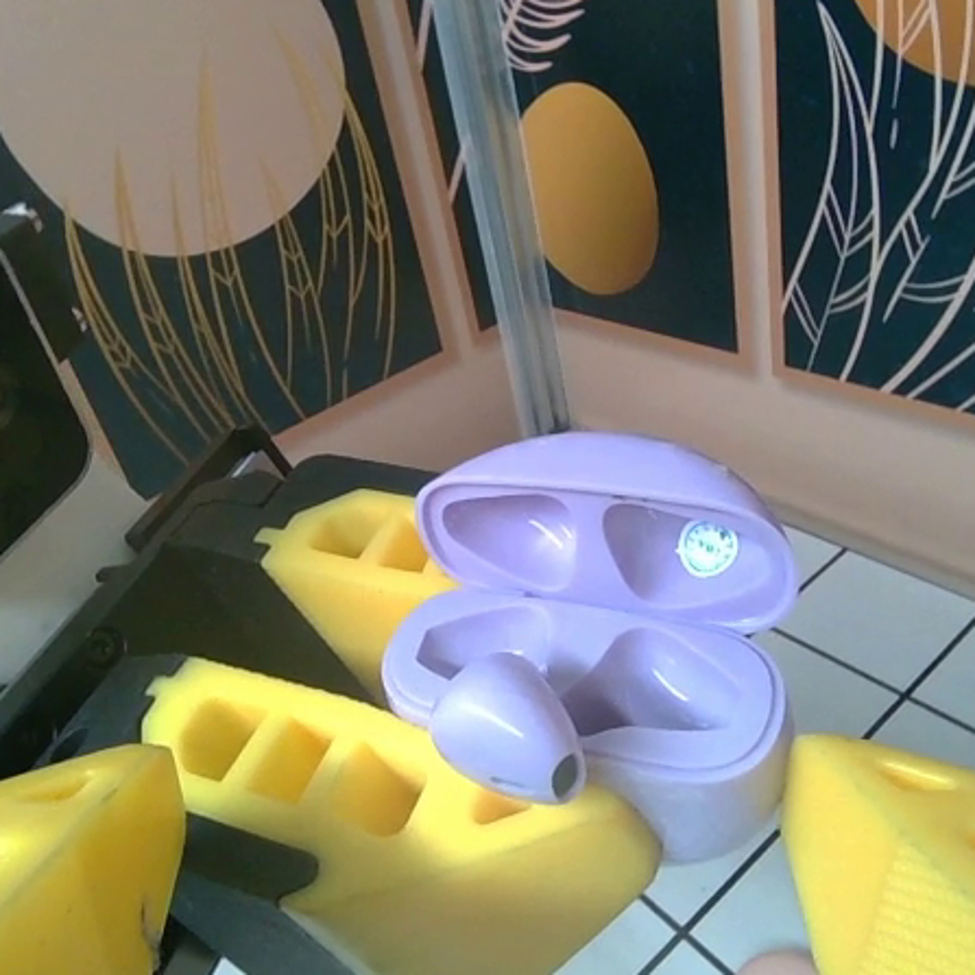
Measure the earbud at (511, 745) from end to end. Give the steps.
Actual span ≈ 1.5 cm
Endpoints: (465, 669), (544, 801)
Apparent span = sqrt((544 - 465)^2 + (801 - 669)^2) = 154 px
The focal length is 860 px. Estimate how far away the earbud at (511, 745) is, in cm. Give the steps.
Depth = focal length * actual span / apparent span = 860 * 1.5 / 154 = 8.4 cm
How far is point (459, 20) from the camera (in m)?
0.705
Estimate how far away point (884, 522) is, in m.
0.635
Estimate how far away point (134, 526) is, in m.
0.158
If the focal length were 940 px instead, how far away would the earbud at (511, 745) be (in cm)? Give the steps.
Depth = focal length * actual span / apparent span = 940 * 1.5 / 154 = 9.2 cm
